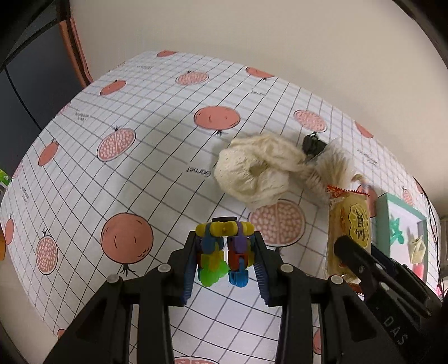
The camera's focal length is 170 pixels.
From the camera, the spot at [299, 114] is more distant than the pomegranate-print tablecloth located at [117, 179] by 0.082 m.
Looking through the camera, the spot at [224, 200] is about 0.199 m away.
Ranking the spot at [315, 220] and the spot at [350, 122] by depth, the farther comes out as the spot at [350, 122].
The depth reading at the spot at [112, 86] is 0.299 m.
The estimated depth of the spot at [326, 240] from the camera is 0.187 m.
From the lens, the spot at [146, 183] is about 0.201 m away.
